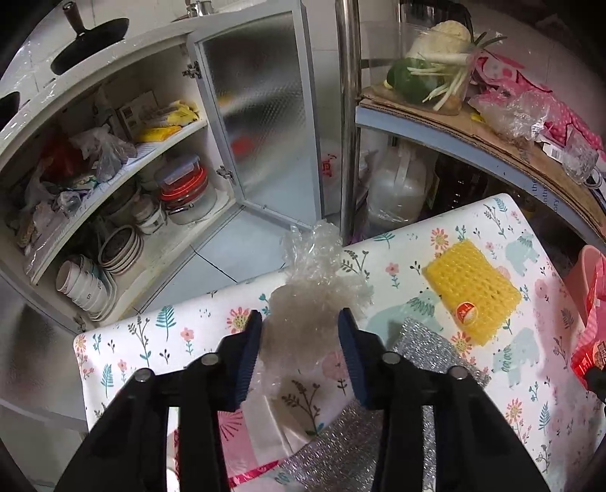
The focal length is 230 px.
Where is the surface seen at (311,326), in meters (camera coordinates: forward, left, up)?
(0.126, -0.006, -0.039)

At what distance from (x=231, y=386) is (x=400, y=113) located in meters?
0.410

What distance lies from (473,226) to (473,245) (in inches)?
1.58

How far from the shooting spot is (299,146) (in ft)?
1.680

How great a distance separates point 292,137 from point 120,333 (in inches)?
20.36

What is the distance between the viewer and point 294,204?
70.7 cm

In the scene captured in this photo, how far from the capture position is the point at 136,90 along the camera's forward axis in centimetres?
60.7

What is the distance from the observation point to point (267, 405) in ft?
0.351

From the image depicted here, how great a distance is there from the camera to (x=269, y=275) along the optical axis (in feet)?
0.553

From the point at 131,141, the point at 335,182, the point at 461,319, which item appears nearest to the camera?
the point at 461,319

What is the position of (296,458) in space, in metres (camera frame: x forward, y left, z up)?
(0.099, 0.003, -0.118)

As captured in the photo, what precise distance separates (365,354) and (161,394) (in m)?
0.079

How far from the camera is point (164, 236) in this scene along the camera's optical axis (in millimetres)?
790

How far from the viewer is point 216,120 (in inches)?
23.51

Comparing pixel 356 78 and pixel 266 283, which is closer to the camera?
pixel 266 283

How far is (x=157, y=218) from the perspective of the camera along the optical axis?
0.784 metres

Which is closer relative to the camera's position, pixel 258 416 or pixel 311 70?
pixel 258 416

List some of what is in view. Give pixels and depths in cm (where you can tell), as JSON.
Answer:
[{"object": "floral table", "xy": [159, 340], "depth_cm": 14.7}, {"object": "crumpled clear plastic bag", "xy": [310, 288]}, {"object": "open cupboard", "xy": [113, 170], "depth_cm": 49.8}, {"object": "pink wrapper", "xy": [235, 435], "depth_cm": 11.1}]
